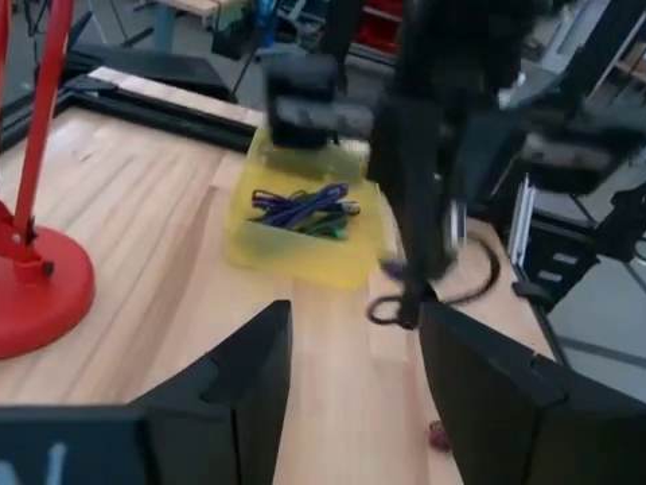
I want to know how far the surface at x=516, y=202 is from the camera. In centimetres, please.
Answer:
73.0 cm
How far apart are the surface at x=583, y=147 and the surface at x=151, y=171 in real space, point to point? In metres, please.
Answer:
0.535 m
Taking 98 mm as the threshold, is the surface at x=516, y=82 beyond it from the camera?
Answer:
Yes
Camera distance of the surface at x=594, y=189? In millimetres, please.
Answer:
240 mm
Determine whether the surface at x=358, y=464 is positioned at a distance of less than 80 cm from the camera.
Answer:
Yes
